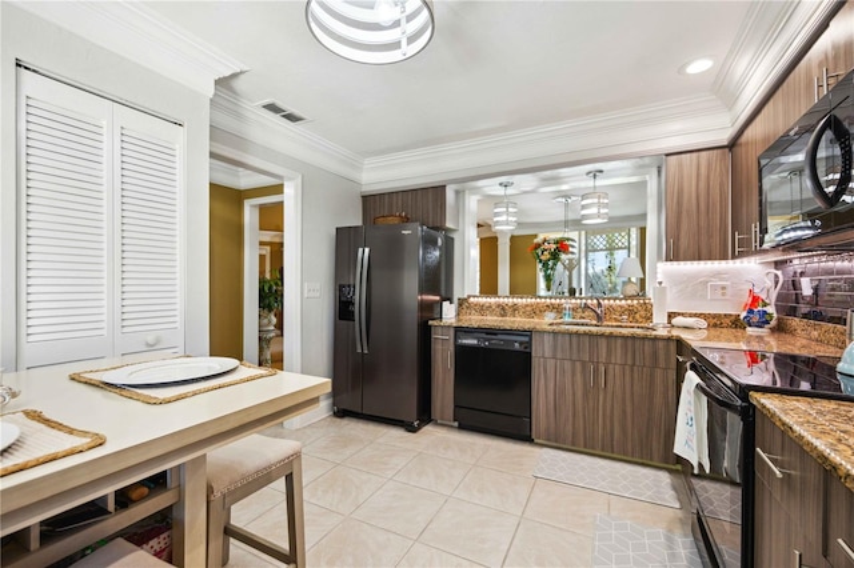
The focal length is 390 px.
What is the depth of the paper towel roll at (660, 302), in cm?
299.3
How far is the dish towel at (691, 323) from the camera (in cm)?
283.1
